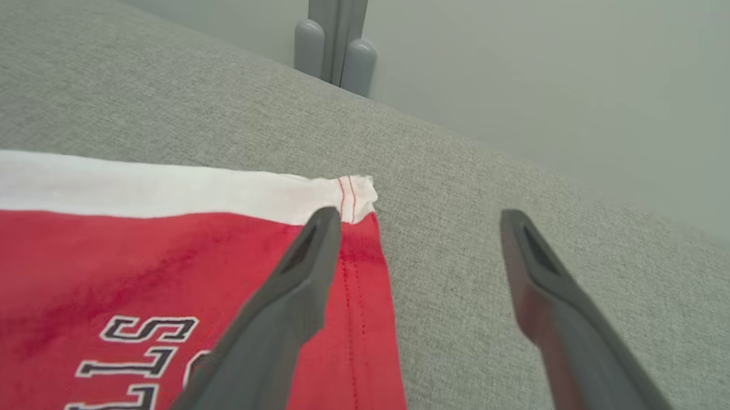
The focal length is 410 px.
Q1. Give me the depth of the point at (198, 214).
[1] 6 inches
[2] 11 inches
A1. [1] 6 inches

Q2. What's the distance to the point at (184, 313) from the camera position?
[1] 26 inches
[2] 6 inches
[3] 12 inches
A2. [2] 6 inches

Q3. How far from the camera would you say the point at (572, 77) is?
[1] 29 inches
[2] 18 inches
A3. [2] 18 inches

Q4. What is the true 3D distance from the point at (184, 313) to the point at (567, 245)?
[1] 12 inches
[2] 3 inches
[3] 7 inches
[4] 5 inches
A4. [3] 7 inches

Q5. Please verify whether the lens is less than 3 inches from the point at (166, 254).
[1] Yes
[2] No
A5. [2] No

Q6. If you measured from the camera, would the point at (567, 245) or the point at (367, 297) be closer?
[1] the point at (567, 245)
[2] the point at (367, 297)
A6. [2] the point at (367, 297)

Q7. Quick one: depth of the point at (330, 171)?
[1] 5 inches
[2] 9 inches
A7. [2] 9 inches

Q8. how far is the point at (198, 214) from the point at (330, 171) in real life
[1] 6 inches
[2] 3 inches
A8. [2] 3 inches

